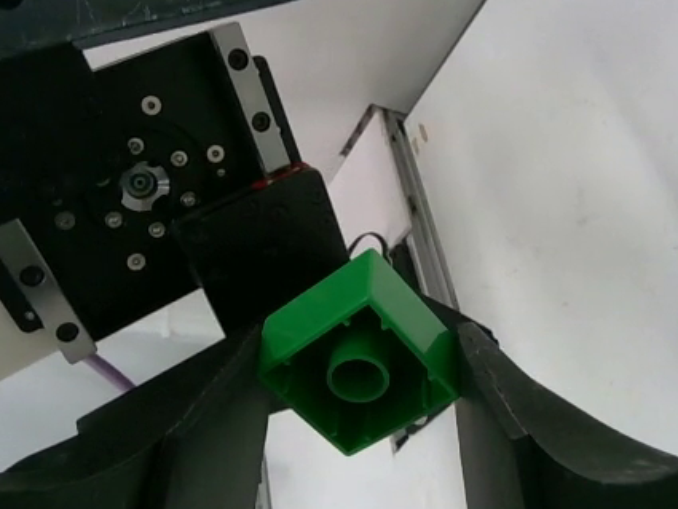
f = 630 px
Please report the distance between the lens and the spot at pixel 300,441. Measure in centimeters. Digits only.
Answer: 87.8
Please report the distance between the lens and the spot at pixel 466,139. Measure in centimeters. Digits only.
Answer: 62.3
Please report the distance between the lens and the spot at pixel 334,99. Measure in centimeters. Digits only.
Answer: 80.5
